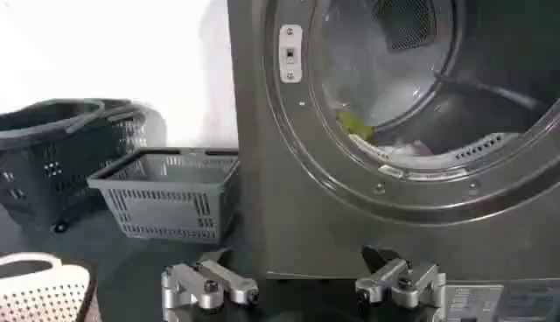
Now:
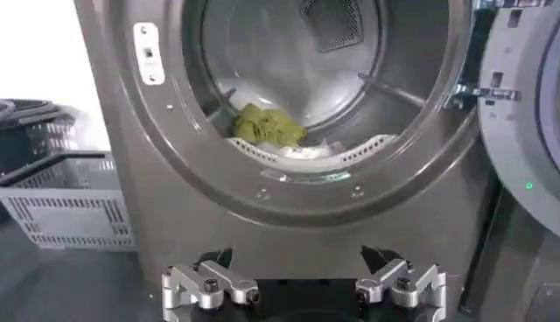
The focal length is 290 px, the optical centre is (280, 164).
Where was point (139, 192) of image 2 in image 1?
[263, 185]
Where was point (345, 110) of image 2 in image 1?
[412, 110]
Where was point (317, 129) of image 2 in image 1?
[382, 128]
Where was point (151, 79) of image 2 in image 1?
[289, 77]
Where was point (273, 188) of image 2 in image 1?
[388, 183]
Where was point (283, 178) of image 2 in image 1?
[400, 174]
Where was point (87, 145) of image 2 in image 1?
[154, 143]
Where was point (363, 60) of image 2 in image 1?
[434, 61]
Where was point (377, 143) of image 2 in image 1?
[494, 141]
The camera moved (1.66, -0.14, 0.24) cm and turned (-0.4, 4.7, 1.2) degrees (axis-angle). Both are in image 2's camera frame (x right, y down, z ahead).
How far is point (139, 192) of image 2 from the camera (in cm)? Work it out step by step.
Match in image 1: (263, 185)
Lens distortion: small
Without the rotation = (263, 185) rotated by (0.4, -4.7, -1.2) degrees = (239, 184)
Shift in x = 239 − 139 = 100 px
Pixels from centre = 239 − 280 = -41 px
Depth = (focal length × move right − pixels from centre × move ahead) ÷ shift = (290 × 1.66 − (-41) × 0.24) ÷ 100 = (481.4 − (-9.84)) ÷ 100 = 491.24 ÷ 100 = 4.9 cm
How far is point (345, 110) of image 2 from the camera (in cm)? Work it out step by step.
Match in image 1: (412, 110)
Lens distortion: small
Without the rotation = (412, 110) rotated by (0.4, -4.7, -1.2) degrees = (383, 107)
Shift in x = 383 − 345 = 38 px
Pixels from centre = 383 − 280 = 103 px
Depth = (focal length × move right − pixels from centre × move ahead) ÷ shift = (290 × 1.66 − 103 × 0.24) ÷ 38 = (481.4 − 24.72) ÷ 38 = 456.68 ÷ 38 = 12.0 cm
